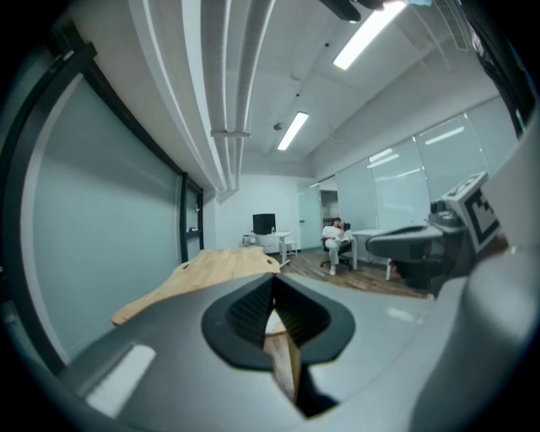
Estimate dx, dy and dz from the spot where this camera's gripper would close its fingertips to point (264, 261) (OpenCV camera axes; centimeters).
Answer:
(-6.7, 36.9, 90.3)

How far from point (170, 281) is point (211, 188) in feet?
7.66

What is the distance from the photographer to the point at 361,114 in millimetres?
2357

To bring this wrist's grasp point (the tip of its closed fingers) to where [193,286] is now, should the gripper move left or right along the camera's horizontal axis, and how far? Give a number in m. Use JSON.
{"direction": "left", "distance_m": 0.424}

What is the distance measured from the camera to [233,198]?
12.299 feet

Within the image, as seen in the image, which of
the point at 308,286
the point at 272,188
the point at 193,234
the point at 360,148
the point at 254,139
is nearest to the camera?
the point at 308,286

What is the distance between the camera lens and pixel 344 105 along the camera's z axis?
2.23 metres

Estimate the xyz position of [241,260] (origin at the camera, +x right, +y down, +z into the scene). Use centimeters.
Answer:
(-26.8, 44.0, 108.0)

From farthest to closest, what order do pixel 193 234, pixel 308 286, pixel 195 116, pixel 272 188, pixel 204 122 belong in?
pixel 272 188 → pixel 193 234 → pixel 204 122 → pixel 195 116 → pixel 308 286

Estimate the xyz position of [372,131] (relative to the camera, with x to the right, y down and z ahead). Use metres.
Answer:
(2.379, -1.897, 2.211)

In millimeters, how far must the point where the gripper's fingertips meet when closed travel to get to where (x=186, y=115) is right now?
1356

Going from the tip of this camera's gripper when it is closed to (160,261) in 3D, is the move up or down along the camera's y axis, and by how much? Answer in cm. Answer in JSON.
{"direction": "down", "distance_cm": 47.3}

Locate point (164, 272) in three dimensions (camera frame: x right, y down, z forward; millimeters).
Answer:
(-1172, 664, 1058)

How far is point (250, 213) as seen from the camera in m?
3.83

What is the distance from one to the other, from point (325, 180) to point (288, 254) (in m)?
2.92

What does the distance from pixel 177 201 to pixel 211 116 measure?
119.6cm

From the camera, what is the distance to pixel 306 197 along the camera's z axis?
178.69 inches

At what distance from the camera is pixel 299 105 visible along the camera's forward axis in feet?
7.75

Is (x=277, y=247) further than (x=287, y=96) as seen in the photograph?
Yes

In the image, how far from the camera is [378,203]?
91.83 inches

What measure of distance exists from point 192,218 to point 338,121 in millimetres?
4319

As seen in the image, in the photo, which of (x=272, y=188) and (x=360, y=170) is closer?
(x=360, y=170)

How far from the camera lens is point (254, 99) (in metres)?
2.16

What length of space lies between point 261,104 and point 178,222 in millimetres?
2843

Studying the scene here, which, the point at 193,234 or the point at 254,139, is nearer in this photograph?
the point at 193,234

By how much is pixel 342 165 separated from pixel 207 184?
3623 mm

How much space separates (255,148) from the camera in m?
4.04
